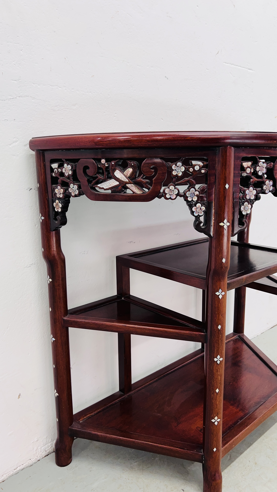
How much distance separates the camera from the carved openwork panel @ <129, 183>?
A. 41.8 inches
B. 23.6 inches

A

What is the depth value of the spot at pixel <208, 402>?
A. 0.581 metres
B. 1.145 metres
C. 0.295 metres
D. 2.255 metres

B

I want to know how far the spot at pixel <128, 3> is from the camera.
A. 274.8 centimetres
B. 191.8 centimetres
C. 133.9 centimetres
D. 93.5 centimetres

C

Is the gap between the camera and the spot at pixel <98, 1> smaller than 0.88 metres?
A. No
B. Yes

A

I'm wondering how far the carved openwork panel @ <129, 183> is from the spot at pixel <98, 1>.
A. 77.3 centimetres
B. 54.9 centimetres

B

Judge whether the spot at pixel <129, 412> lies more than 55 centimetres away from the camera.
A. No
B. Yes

B

